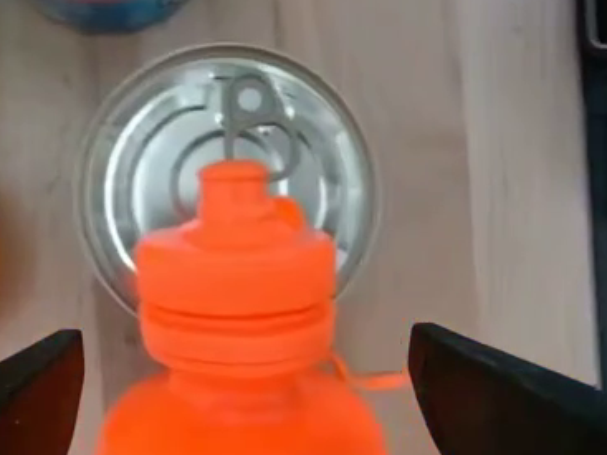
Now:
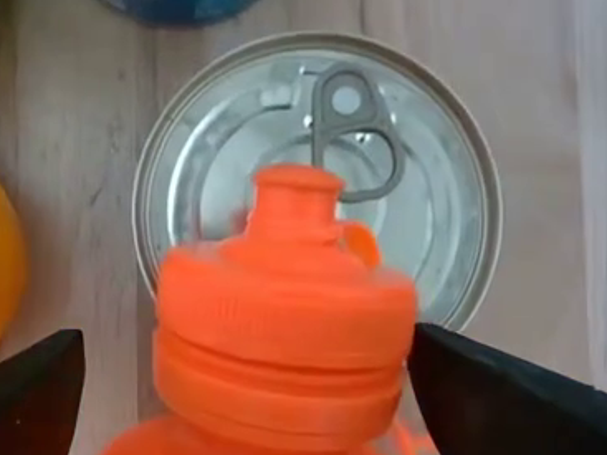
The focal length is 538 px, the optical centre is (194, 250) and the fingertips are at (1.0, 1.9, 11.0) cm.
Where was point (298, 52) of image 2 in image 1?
[210, 59]
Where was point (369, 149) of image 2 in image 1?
[271, 139]
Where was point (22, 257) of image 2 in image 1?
out of view
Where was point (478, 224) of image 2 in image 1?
[362, 194]
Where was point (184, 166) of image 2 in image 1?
[117, 161]
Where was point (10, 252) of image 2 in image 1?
out of view
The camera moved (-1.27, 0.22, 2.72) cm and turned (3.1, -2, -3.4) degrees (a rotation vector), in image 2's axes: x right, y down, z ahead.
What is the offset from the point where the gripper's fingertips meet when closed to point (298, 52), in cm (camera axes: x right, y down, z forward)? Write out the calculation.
Same point in image 1: (210, 59)
Lens distortion: small
With the camera's turn undone = (210, 59) rotated by (-3.1, 2, 3.4) degrees = (239, 93)
Shift in x = 239 - 298 = -59 px
Pixels from centre = 239 - 194 = 45 px
Depth = (focal length * move right - pixels from centre * move ahead) / shift = (538 * (-1.27) - 45 * 2.72) / (-59) = (-683.26 - 122.4) / (-59) = -805.66 / (-59) = 13.7 cm
Right of the camera = (x - centre x) * depth / focal length = (298 - 194) * 13.7 / 538 = 2.6 cm
Down from the camera = (y - centre y) * depth / focal length = (52 - 250) * 13.7 / 538 = -5.0 cm
From the fingertips = (right, down, depth) - fingertips = (2.6, -5.0, 13.7) - (1.0, 1.9, 11.0) = (1.6, -6.9, 2.7) cm
Between the fingers? no
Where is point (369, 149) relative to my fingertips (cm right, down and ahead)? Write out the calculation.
Same point in image 1: (271, 139)
Lens distortion: small
With the camera's turn undone = (271, 139) rotated by (-3.1, 2, 3.4) degrees = (295, 174)
Shift in x = 295 - 369 = -74 px
Pixels from centre = 295 - 194 = 101 px
Depth = (focal length * move right - pixels from centre * move ahead) / shift = (538 * (-1.27) - 101 * 2.72) / (-74) = (-683.26 - 274.72) / (-74) = -957.98 / (-74) = 12.9 cm
Right of the camera = (x - centre x) * depth / focal length = (369 - 194) * 12.9 / 538 = 4.2 cm
Down from the camera = (y - centre y) * depth / focal length = (149 - 250) * 12.9 / 538 = -2.4 cm
From the fingertips = (right, down, depth) - fingertips = (4.2, -2.4, 12.9) - (1.0, 1.9, 11.0) = (3.2, -4.3, 1.9) cm
Between the fingers? no
